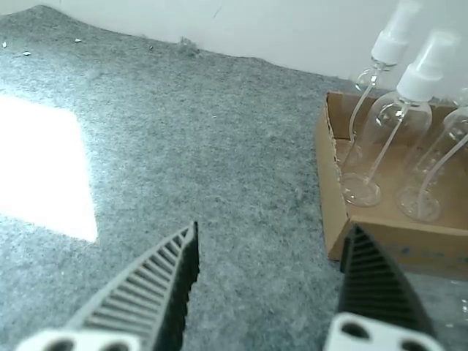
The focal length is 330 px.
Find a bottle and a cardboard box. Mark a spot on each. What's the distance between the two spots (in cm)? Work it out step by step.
Bottle: pixel (400, 115), depth ~ 23.3 cm
Cardboard box: pixel (433, 248), depth ~ 22.1 cm
Offset in the image plane ~ 9.2 cm
Depth offset = 23.3 - 22.1 = 1.2 cm
Total distance = sqrt(offset in the image plane**2 + depth offset**2) = sqrt(9.2**2 + 1.2**2) = 9.3 cm
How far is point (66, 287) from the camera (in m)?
0.222
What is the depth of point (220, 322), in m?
0.214
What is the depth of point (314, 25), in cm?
42.0
